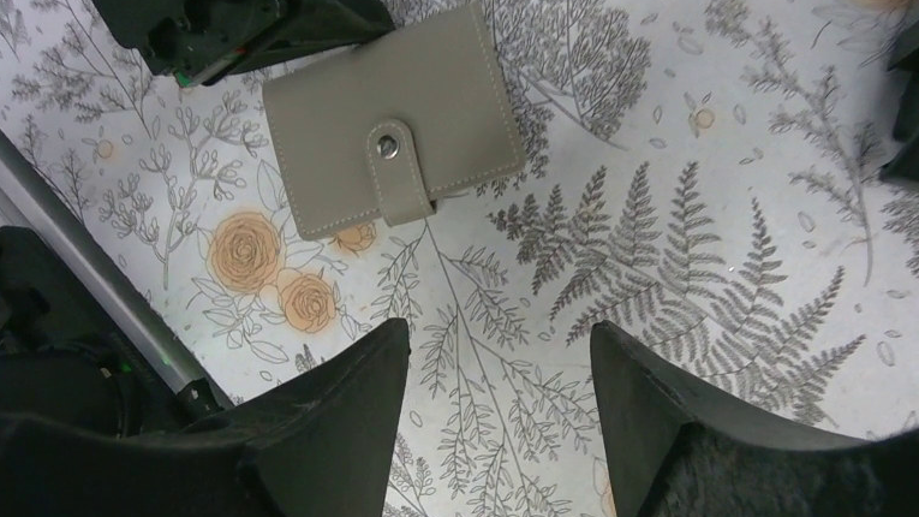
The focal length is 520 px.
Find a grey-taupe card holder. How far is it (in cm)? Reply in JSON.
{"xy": [395, 134], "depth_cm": 21.6}
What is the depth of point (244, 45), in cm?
16.6
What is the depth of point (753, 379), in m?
0.210
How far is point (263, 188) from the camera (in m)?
0.248
